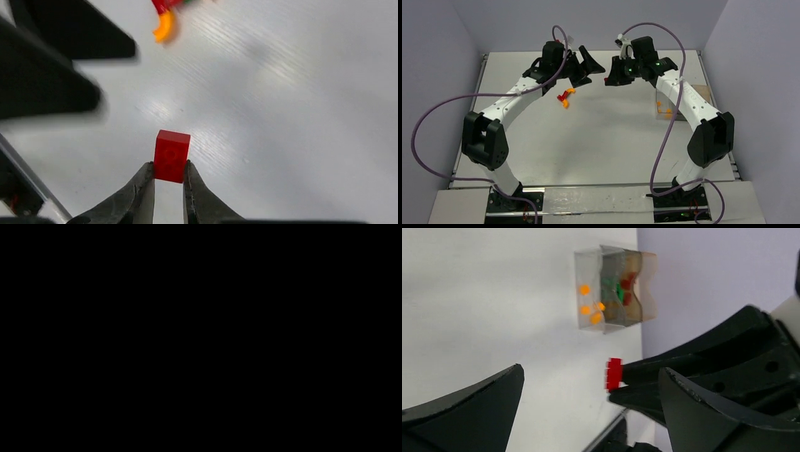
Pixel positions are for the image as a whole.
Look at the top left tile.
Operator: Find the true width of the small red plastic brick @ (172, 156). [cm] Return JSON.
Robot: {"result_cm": 1.6}
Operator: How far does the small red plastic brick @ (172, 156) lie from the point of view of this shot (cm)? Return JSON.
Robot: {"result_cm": 13.6}
